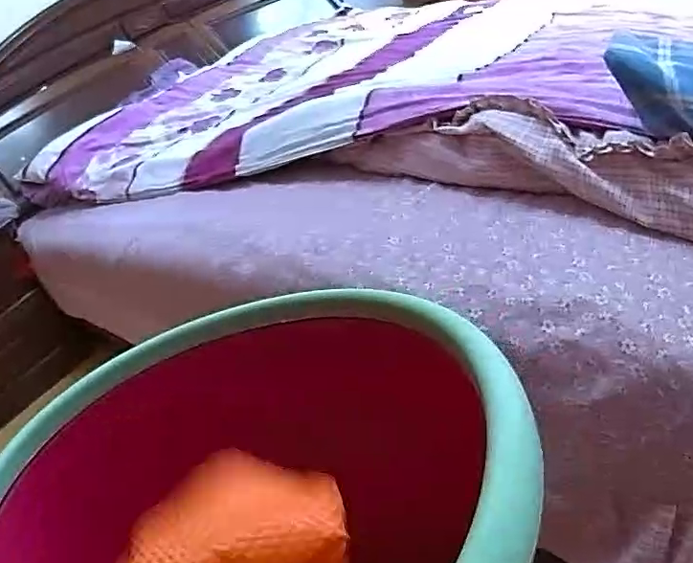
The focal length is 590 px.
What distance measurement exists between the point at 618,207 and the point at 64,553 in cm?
49.1

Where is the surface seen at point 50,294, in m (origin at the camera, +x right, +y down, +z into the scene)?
(-0.857, 0.010, 1.588)

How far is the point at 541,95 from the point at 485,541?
0.554m

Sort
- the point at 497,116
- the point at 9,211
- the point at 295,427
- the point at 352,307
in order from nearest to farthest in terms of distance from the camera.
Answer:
the point at 352,307
the point at 295,427
the point at 497,116
the point at 9,211

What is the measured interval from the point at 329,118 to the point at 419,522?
661 millimetres

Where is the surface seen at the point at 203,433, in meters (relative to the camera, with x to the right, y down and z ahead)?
(-0.077, 0.082, 0.307)

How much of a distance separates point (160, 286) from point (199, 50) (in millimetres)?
1516

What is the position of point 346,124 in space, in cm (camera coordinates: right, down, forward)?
(0.9, -21.8, 80.9)

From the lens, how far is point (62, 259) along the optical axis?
1.274m

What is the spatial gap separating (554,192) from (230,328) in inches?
15.71

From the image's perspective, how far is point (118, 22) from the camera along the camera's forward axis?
1976 mm

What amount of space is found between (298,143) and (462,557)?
814 mm

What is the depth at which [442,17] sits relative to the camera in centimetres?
178.7

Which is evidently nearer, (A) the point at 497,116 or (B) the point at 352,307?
(B) the point at 352,307

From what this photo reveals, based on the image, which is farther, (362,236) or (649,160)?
(362,236)

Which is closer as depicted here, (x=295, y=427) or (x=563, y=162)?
(x=295, y=427)

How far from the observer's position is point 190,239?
87.2 centimetres

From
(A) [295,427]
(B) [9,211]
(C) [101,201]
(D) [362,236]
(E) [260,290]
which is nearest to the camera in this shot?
(A) [295,427]

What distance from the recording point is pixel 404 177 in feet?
2.494

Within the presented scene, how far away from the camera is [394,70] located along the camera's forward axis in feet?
3.855

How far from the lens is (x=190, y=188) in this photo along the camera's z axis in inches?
43.40

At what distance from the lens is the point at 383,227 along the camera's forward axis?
0.657 meters

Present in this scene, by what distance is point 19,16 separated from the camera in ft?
5.722
